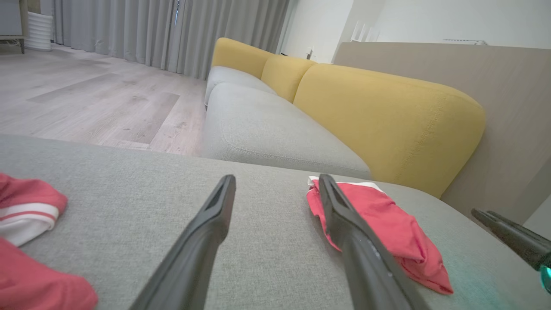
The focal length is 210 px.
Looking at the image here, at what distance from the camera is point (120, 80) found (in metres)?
1.945

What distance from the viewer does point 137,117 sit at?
133.3 centimetres

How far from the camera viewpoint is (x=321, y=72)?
1339 millimetres

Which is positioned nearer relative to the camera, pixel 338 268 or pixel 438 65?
pixel 338 268

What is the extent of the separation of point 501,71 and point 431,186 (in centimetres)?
49.8

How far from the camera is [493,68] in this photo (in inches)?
29.52

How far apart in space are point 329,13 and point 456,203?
76.42 inches

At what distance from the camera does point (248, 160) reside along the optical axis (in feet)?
1.907

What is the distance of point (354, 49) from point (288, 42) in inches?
63.07

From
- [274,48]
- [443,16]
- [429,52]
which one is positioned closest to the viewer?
[429,52]

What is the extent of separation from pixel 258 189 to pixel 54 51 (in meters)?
3.301

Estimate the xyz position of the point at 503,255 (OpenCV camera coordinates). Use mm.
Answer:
(444, 177, 387)

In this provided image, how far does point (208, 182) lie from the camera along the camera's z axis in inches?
12.04

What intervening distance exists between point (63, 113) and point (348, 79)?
1533 mm

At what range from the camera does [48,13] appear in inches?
88.66

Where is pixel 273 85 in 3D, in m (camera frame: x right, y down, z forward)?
(-0.023, -0.790, 2.083)

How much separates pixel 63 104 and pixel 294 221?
1.622m

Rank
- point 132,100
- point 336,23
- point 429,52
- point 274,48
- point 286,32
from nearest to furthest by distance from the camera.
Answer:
point 429,52, point 132,100, point 336,23, point 286,32, point 274,48

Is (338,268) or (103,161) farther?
(103,161)

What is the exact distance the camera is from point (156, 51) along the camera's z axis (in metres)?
2.933

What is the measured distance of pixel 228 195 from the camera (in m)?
0.095

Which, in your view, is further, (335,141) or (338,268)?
(335,141)

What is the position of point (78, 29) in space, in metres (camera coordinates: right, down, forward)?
(-2.545, -1.748, 2.546)
